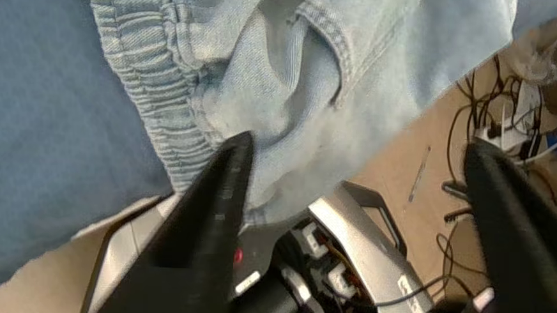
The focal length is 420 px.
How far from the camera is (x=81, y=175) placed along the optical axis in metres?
0.23

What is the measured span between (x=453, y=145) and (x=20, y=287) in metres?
1.04

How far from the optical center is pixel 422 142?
109.3 cm

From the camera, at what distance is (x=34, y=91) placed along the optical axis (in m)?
0.22

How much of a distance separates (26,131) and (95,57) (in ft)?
0.16

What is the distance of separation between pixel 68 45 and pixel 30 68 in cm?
2.1

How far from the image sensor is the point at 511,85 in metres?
1.20

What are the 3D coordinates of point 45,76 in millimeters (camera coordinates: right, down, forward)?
(-114, -40, 218)

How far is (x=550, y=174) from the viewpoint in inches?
44.80

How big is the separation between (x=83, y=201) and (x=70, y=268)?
62.5cm

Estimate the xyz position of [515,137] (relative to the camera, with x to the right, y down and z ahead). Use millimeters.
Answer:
(696, -58, 1144)

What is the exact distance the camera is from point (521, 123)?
116.8 cm

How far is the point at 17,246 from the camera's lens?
221 millimetres

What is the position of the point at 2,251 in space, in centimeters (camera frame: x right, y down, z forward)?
(-13.4, 4.7, 21.7)

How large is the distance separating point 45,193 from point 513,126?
4.075 feet

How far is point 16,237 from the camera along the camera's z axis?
21.8cm

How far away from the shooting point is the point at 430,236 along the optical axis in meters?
1.11
